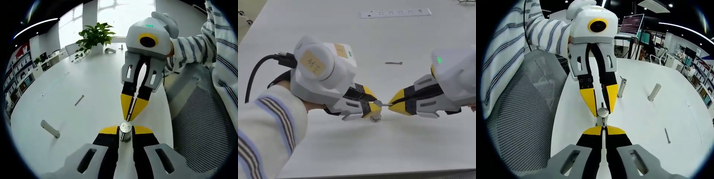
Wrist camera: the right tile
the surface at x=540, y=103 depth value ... 7in
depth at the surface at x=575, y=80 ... 5in
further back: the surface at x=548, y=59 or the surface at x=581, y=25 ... the surface at x=548, y=59
